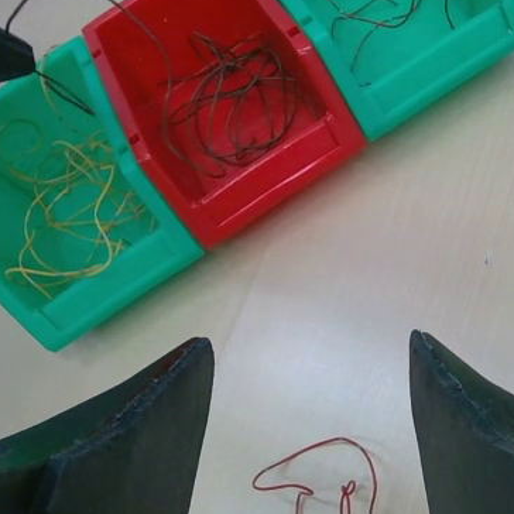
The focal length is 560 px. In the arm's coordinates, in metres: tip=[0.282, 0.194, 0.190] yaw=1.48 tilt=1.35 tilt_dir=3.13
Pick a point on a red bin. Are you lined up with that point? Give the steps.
Red bin: at (211, 0)
Spot straight below the gripper: (421, 449)
Gap right in the picture ≈ -0.113 m
Gap up in the picture ≈ 0.304 m
Picture right, in the arm's axes = (cos(yaw), sin(yaw)) = (cos(1.48), sin(1.48)) = (0.091, 0.996)
Picture up, in the arm's axes = (-sin(yaw), cos(yaw)) = (-0.996, 0.091)
Move = gap right * picture right + gap up * picture up = -0.113 * (0.091, 0.996) + 0.304 * (-0.996, 0.091) = (-0.313, -0.085) m
New position = tip + move = (0.282, 0.194) + (-0.313, -0.085) = (-0.031, 0.109) m
Length of the move = sqrt((-0.313)^2 + (-0.085)^2) = 0.324 m
Lined up (within 0.02 m)? 0.324 >= 0.02, so no
